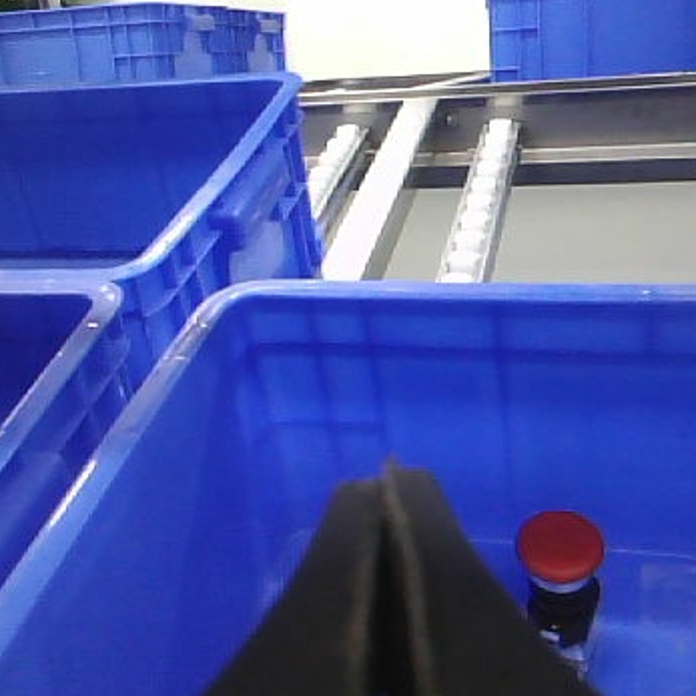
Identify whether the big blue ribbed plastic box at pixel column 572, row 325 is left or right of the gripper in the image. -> Should be right.
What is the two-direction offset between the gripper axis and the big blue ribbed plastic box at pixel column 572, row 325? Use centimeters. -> The gripper should go 9.1 cm to the right and 10.4 cm down.
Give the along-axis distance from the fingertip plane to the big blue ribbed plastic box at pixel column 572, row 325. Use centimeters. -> About 30.9 cm along the axis.
